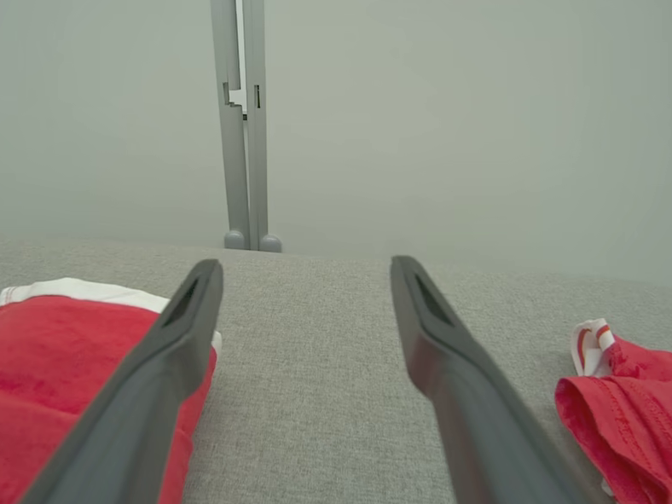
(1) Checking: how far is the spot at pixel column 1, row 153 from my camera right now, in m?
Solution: 0.731 m.
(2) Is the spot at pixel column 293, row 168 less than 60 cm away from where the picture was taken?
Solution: No.
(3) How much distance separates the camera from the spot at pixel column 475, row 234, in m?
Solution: 0.764 m.
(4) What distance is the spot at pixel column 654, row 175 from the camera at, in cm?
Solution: 70.6 cm.
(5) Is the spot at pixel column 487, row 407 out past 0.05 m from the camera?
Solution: Yes.
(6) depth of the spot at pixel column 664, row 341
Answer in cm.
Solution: 36.0 cm.
